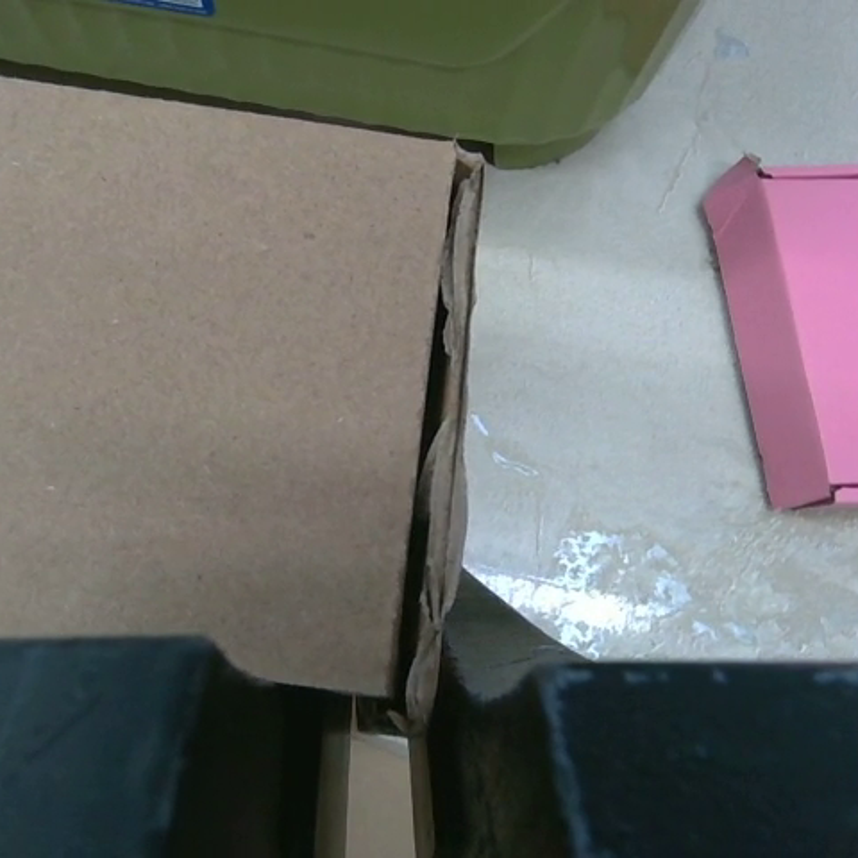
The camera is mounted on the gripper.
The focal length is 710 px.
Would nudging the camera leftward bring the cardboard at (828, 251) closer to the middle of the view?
no
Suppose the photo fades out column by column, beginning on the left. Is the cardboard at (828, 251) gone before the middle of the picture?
no
